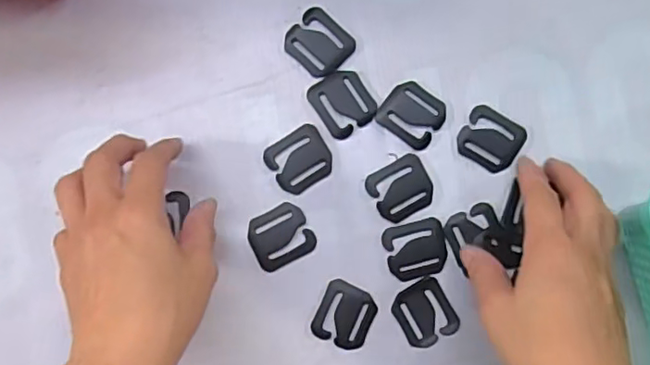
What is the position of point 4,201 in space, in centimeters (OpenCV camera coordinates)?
(-20.3, 1.2, 37.1)

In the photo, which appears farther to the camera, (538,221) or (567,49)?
(567,49)

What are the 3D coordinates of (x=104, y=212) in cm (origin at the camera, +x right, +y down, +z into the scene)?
(-10.9, 1.5, 28.8)

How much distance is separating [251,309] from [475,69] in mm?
211

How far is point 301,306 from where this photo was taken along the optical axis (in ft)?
1.215

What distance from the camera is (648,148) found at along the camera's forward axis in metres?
0.367

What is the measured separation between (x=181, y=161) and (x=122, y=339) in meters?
0.139

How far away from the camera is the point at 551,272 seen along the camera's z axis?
0.929ft

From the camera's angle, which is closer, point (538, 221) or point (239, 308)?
point (538, 221)

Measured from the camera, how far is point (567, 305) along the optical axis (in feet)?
0.886

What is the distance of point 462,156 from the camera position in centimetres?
37.3

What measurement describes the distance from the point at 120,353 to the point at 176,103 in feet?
0.561

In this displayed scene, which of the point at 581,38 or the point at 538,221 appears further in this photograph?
the point at 581,38

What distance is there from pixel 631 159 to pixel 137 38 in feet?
1.052

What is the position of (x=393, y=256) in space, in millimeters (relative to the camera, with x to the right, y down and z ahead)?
(44, 47, 370)

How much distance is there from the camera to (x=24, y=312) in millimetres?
380

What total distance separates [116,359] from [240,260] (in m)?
0.124

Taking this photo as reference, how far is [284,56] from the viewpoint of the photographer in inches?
14.65

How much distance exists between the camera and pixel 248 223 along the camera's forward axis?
0.370 metres

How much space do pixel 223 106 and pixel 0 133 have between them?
14.0 centimetres

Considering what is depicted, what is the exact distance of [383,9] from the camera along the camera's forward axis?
0.375 meters
